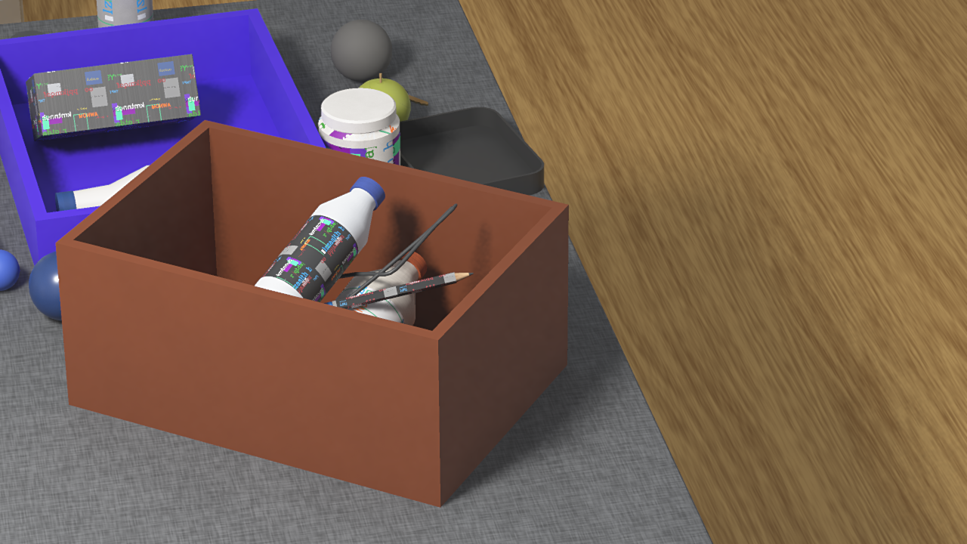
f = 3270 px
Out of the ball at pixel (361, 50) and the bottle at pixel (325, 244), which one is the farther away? The ball.
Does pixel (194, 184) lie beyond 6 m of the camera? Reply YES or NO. NO.
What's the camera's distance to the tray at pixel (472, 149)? 3.39 m.
